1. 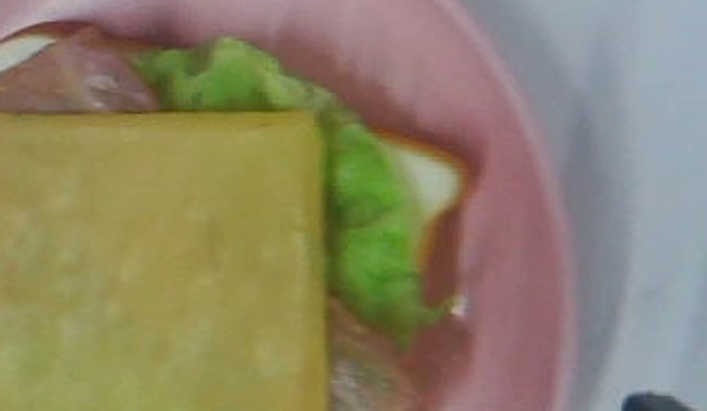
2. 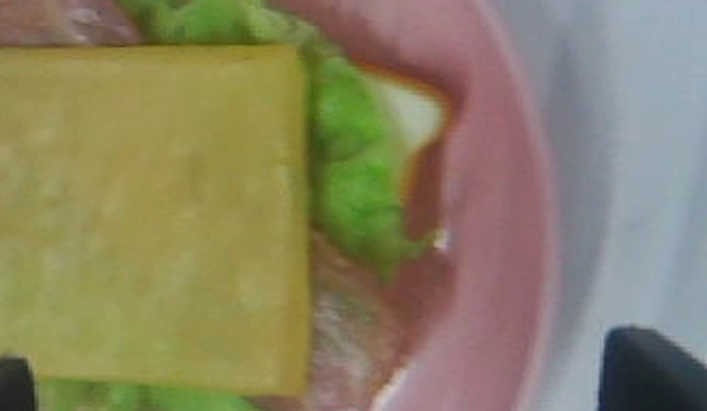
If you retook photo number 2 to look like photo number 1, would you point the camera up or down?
Up

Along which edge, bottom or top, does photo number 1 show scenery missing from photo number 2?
Top

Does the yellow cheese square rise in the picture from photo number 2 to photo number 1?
No

